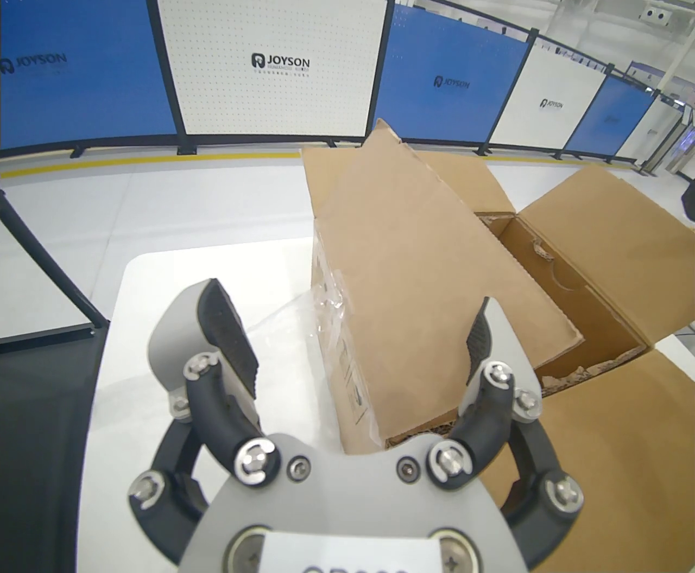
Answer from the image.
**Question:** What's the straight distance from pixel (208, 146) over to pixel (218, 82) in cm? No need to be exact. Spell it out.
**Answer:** Forty-nine centimetres

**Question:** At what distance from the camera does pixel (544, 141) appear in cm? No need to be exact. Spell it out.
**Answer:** Three hundred fifteen centimetres

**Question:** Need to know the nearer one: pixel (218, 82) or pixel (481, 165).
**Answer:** Pixel (481, 165)

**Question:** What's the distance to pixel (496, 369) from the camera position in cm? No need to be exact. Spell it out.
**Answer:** Eight centimetres

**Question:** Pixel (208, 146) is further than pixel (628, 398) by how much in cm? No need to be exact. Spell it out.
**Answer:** One hundred eighty-four centimetres

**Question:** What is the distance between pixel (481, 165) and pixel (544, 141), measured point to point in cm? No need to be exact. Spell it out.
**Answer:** Three hundred ninety centimetres

